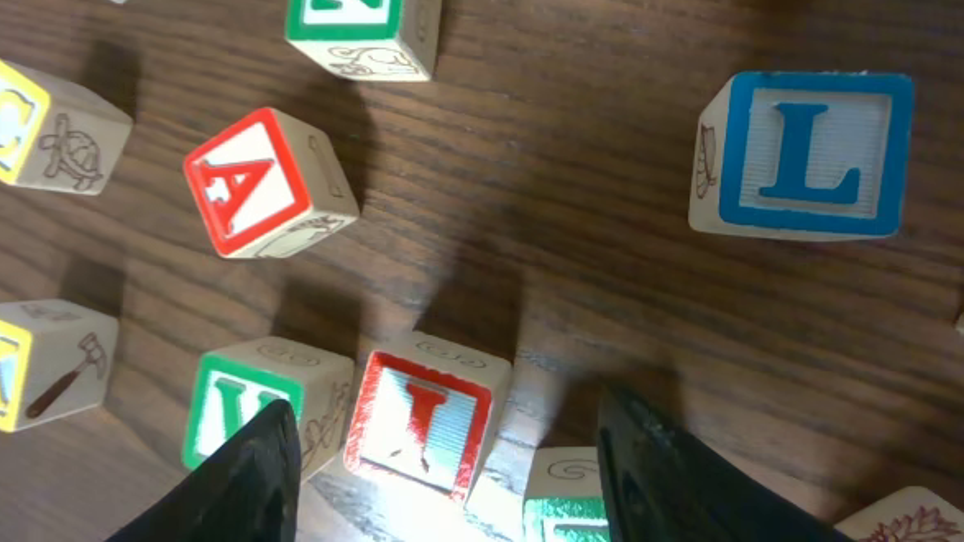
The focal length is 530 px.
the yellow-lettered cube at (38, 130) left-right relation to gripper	left
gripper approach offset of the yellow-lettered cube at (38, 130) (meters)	0.08
